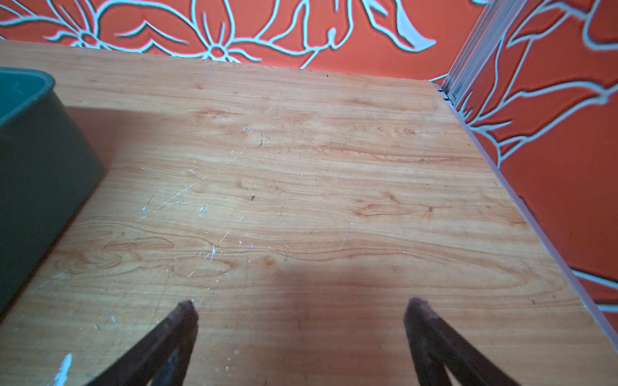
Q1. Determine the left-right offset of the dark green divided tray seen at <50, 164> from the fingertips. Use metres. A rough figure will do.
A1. Left: 0.19 m

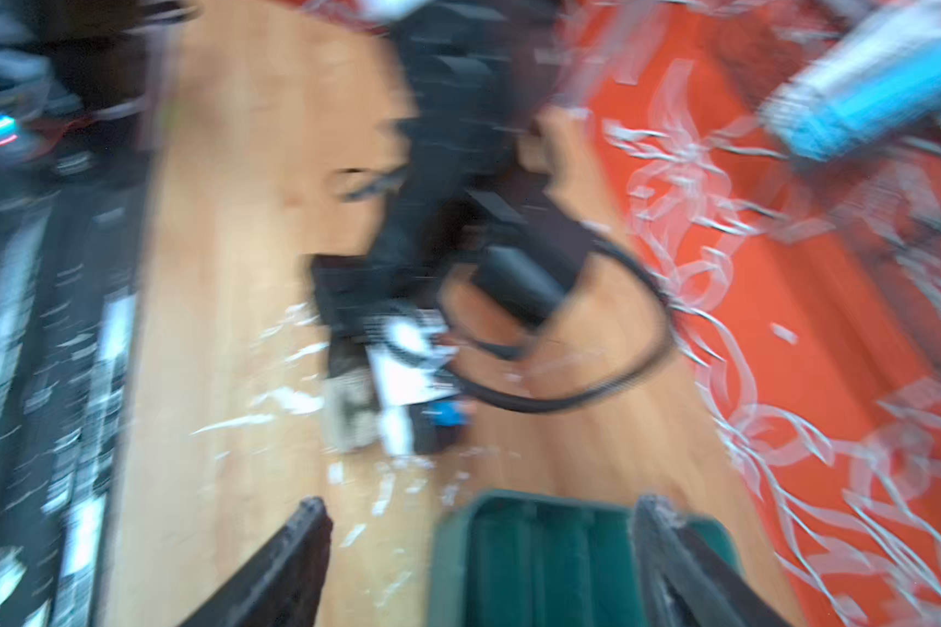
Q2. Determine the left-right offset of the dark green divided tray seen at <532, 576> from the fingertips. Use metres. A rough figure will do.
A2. Right: 0.05 m

